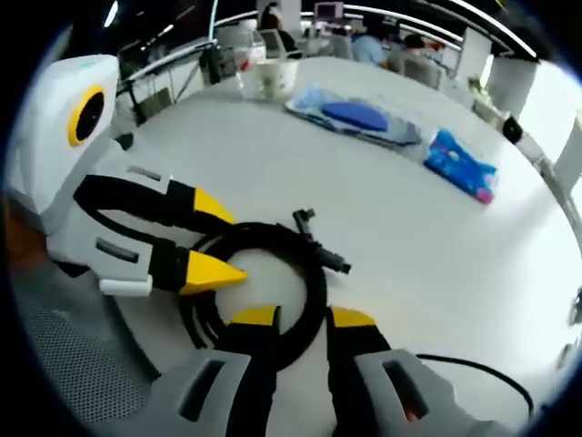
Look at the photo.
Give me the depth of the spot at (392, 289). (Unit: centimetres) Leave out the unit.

13.1

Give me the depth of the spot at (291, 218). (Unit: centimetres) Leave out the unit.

16.6

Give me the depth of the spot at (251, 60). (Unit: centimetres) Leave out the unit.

25.4

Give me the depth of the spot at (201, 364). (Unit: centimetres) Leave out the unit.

4.8

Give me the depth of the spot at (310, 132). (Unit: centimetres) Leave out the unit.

24.5

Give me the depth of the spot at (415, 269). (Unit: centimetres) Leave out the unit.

14.0

